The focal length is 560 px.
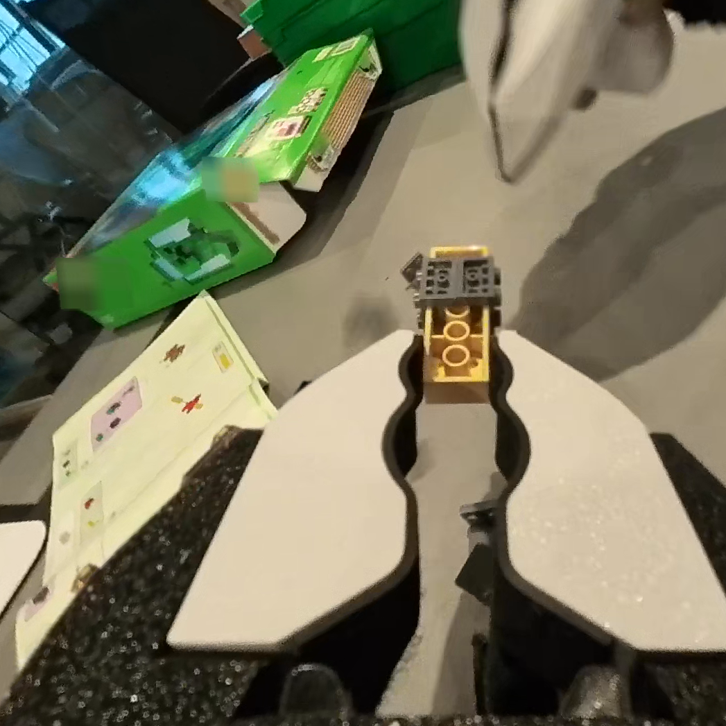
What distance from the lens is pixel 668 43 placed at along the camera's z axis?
0.548 feet

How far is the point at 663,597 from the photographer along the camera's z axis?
0.206 ft

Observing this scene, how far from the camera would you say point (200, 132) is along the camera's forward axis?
632mm

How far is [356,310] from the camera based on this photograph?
0.346m

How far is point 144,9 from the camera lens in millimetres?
1391

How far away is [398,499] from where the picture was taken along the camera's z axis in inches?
3.20

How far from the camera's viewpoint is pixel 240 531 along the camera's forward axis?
80 mm

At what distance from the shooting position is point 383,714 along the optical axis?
175 millimetres

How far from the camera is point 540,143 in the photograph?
0.165 m
